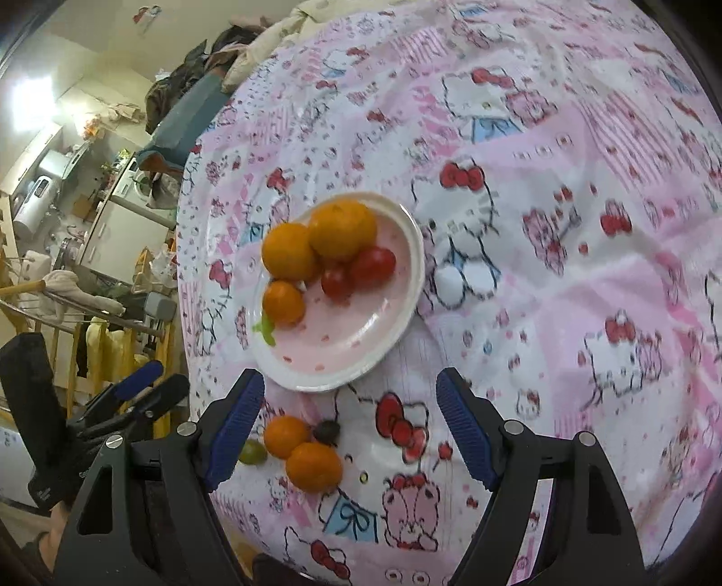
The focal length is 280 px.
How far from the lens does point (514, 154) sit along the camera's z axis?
0.595ft

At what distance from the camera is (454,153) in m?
0.22

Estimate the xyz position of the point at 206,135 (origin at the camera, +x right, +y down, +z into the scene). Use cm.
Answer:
(-30.5, -35.0, 45.7)

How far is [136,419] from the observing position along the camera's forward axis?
0.387 feet

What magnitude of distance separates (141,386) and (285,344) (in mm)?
153

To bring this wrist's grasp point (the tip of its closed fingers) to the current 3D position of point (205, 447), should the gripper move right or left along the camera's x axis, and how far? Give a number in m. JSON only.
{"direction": "left", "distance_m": 0.044}

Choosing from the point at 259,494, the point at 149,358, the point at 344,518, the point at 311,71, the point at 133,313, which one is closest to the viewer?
the point at 344,518

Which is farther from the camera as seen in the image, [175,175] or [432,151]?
[175,175]

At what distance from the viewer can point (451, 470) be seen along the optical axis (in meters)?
0.15

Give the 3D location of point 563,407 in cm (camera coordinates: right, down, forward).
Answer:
(12.5, 6.3, 11.9)

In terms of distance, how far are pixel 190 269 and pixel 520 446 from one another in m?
0.54

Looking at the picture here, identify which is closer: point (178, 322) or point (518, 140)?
point (518, 140)

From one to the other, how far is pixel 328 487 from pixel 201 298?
0.31m

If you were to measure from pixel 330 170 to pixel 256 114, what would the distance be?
327 millimetres

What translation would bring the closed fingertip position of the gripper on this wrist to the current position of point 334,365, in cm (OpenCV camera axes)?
(-1.4, 1.8, 9.9)

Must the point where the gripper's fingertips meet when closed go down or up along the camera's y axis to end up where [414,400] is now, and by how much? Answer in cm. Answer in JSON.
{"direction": "down", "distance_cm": 3.7}

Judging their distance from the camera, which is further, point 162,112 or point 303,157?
point 162,112

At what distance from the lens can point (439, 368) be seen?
0.612 feet

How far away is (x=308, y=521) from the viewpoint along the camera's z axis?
0.18 m

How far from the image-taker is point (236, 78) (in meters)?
0.58

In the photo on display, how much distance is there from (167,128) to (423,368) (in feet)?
2.16

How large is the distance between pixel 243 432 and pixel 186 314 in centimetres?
45.5

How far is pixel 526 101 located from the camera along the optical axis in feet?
0.58

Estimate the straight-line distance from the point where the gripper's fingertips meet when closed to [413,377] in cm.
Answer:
8.4

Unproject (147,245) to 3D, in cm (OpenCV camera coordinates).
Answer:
(-190.6, -51.3, 207.7)

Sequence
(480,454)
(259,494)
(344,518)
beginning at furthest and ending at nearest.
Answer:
(259,494), (344,518), (480,454)

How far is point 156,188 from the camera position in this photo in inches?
27.02
